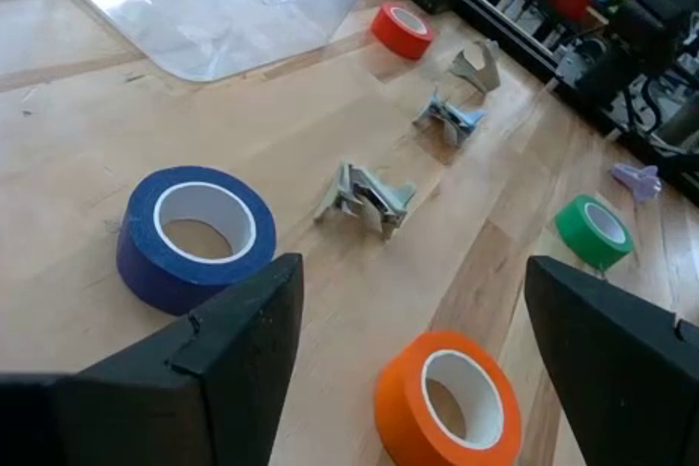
- end effector tip to the purple-blue tape roll @ <176, 278> distance: 11 centimetres
- the orange-red tape roll @ <444, 358> vert. offset from the gripper's centerline, wrist cam: 9 centimetres down
- TCP to the orange-red tape roll @ <444, 358> along tool axis: 9 centimetres
